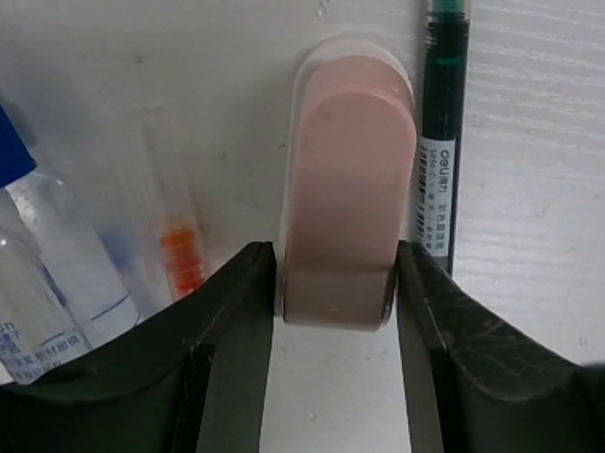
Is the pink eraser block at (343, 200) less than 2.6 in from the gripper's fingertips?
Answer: yes
